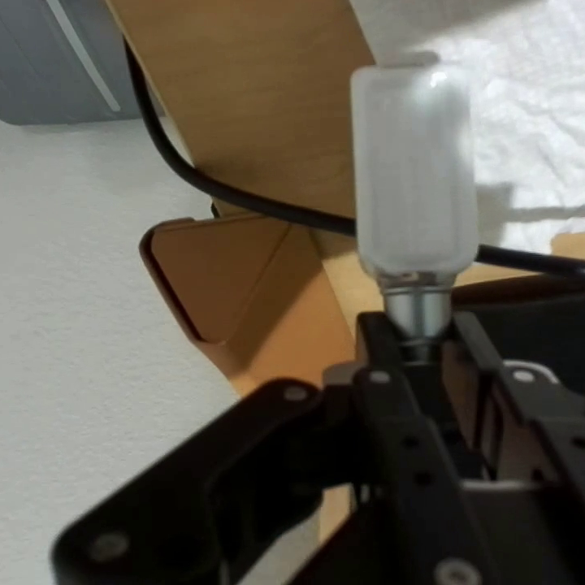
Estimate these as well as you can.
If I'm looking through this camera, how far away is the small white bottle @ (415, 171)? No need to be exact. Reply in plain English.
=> The image puts the small white bottle @ (415, 171) at a depth of 6 in.
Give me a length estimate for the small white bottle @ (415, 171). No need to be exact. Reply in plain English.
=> The estimated length of the small white bottle @ (415, 171) is 3 in.
